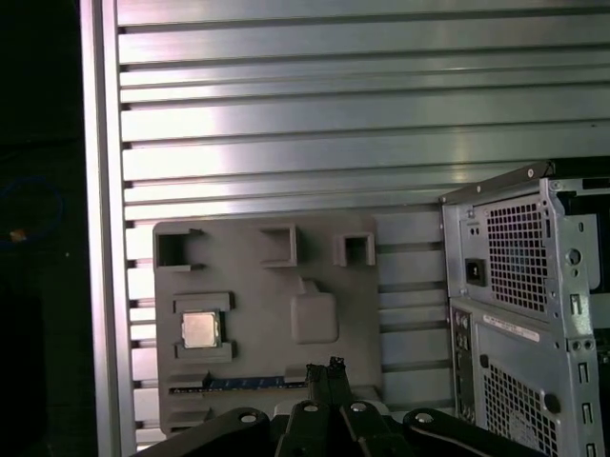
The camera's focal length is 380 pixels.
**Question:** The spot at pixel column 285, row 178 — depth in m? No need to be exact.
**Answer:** 0.38 metres.

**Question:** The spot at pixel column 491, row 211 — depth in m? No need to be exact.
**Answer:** 0.31 metres.

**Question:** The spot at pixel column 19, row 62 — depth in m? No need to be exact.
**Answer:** 1.22 metres.

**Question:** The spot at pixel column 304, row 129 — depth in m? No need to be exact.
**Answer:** 0.38 metres.

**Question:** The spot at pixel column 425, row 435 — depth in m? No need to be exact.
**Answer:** 0.10 metres.

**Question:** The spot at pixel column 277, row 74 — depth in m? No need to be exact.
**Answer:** 0.38 metres.

